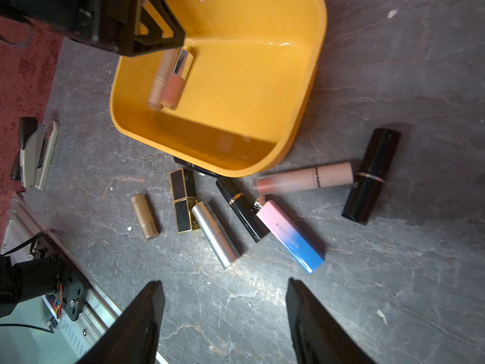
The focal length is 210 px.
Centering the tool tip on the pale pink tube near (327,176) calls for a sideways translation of 95 mm to the right.
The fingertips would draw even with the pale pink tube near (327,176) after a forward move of 107 mm.
